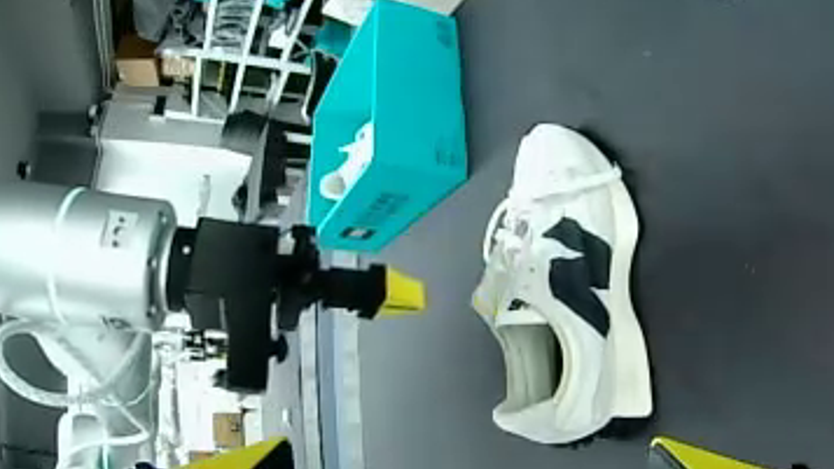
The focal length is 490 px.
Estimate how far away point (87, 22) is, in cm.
303.9
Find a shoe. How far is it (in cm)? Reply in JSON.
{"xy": [554, 302], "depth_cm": 36.3}
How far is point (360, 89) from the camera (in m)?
0.89
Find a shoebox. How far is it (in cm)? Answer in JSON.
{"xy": [398, 80], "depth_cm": 63.5}
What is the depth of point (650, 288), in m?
0.39
